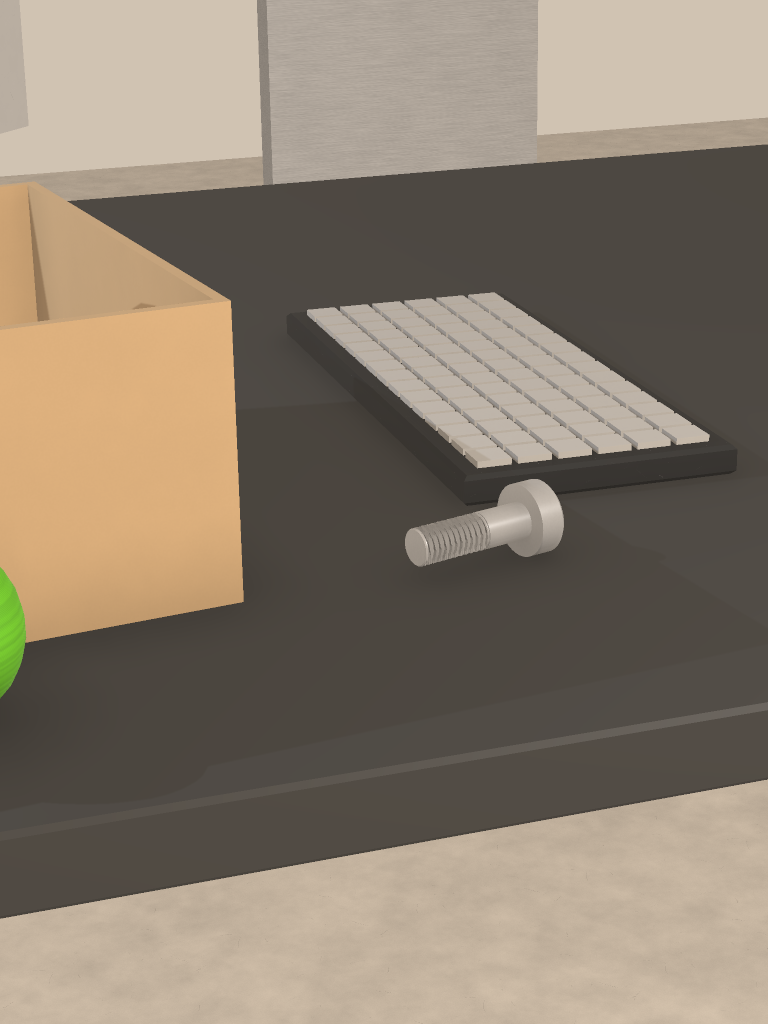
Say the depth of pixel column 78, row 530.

77.5 cm

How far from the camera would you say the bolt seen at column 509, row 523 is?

83.9 cm

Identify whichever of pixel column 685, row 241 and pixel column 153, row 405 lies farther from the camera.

pixel column 685, row 241

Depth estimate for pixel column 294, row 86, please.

248.7 cm

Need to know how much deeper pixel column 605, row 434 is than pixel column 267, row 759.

26.5 cm

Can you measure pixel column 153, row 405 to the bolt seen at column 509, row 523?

15.6 cm

